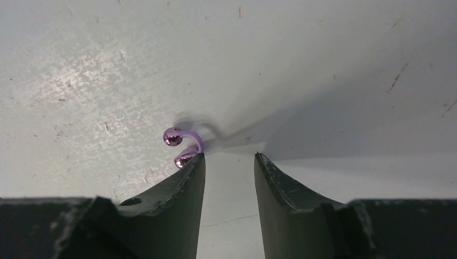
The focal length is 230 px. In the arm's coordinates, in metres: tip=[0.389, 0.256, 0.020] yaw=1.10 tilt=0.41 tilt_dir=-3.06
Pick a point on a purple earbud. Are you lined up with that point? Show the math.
Purple earbud: at (173, 134)
Going straight down, the gripper lands at: (232, 150)
Offset right in the picture ≈ -0.040 m
Offset up in the picture ≈ 0.008 m
Picture right, in the arm's axes = (cos(yaw), sin(yaw)) = (cos(1.10), sin(1.10)) = (0.454, 0.891)
Picture up, in the arm's axes = (-sin(yaw), cos(yaw)) = (-0.891, 0.454)
Move = offset right × picture right + offset up × picture up = -0.040 × (0.454, 0.891) + 0.008 × (-0.891, 0.454) = (-0.025, -0.032) m
New position = tip + move = (0.389, 0.256) + (-0.025, -0.032) = (0.364, 0.224) m
Length of the move = √((-0.025)² + (-0.032)²) = 0.041 m
Lined up (within 0.02 m)? 0.041 ≥ 0.02, so no
